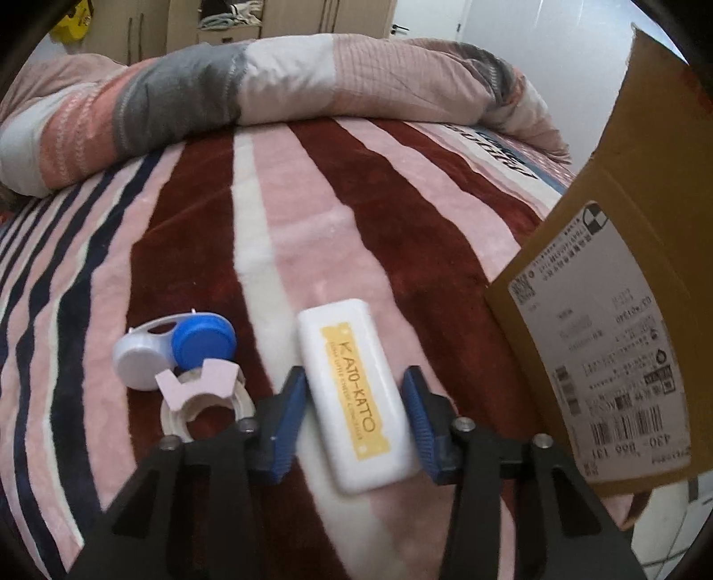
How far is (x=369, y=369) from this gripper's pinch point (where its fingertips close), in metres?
0.024

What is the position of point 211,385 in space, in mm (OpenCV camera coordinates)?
(-58, 33, 95)

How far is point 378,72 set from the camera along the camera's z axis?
0.335 metres

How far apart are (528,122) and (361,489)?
2.754ft

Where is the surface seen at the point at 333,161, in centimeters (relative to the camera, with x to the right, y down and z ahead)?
(-2.2, -14.0, 24.6)

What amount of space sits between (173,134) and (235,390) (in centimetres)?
38.5

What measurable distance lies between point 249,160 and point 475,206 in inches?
8.99

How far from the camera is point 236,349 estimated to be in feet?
0.397

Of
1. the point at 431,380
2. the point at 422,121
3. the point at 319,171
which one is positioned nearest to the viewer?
the point at 431,380

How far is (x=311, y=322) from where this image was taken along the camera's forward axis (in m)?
0.118

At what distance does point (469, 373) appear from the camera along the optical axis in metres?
0.129

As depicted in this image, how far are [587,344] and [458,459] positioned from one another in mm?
84

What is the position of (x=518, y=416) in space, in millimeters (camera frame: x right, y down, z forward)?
(86, 61, 117)

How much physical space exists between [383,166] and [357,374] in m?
0.220

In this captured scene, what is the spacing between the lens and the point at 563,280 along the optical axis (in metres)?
0.100

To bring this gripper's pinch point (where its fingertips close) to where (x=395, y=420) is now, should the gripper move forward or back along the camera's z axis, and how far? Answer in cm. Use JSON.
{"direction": "back", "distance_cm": 3.3}

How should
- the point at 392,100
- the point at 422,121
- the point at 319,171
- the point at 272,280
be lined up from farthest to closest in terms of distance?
the point at 422,121, the point at 392,100, the point at 319,171, the point at 272,280

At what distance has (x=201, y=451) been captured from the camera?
0.062 m

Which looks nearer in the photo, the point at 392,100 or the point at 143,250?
the point at 143,250

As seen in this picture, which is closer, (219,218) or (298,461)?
(298,461)

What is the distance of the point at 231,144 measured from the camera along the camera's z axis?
27.4cm

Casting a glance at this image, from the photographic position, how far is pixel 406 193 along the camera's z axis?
21.7cm

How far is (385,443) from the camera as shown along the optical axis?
3.64 inches

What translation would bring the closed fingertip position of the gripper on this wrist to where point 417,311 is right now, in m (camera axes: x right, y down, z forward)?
(0.034, -0.030, 0.015)

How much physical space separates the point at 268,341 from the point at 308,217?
0.093m

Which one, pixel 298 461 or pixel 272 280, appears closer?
pixel 298 461

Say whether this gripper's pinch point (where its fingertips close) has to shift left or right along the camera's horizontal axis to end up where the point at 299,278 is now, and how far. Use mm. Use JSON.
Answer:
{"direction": "left", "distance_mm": 30}
